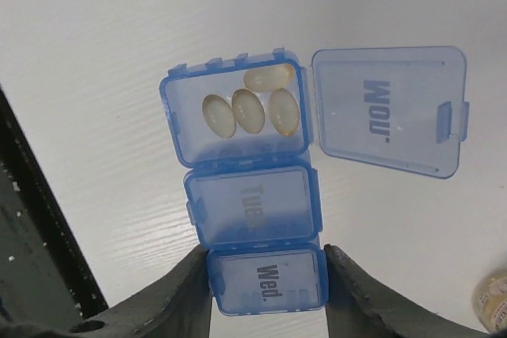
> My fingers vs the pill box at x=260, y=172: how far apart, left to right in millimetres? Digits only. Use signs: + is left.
+2
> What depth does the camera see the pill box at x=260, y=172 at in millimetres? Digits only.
113
